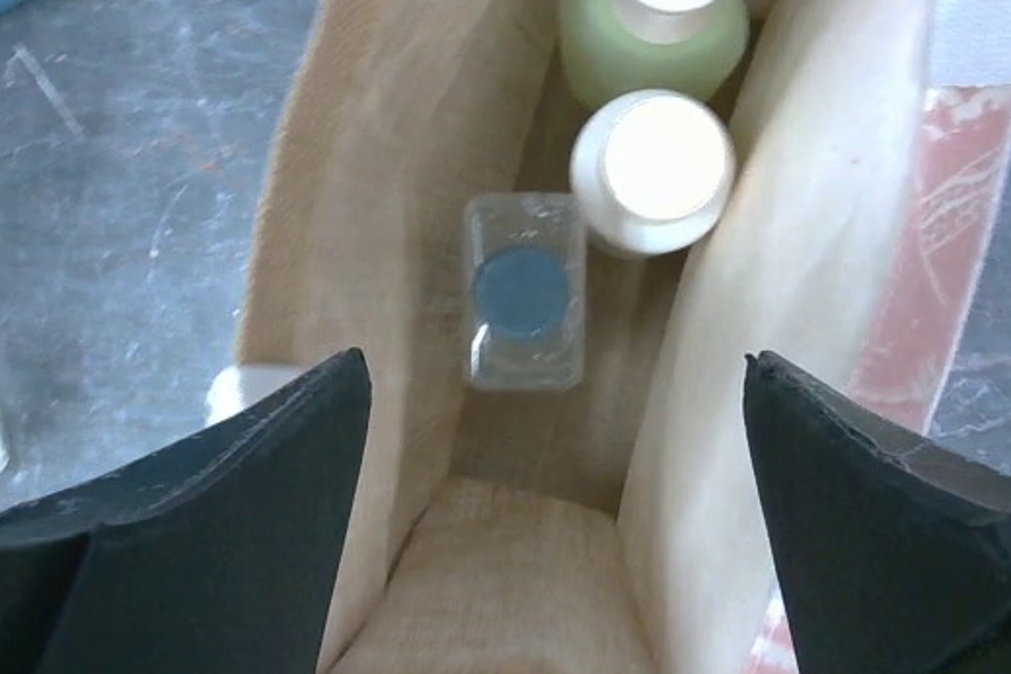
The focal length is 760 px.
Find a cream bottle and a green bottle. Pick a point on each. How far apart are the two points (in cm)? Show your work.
Cream bottle: at (651, 156), depth ≈ 29.0 cm
Green bottle: at (651, 6), depth ≈ 26.4 cm
Difference across the image ≈ 4.8 cm
Depth difference = 29.0 − 26.4 = 2.6 cm
Straight-line distance = √(difference across the image² + depth difference²) = √(4.8² + 2.6²) = 5.5 cm
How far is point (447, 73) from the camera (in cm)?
30.0
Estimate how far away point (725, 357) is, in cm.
29.1
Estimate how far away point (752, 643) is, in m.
0.228
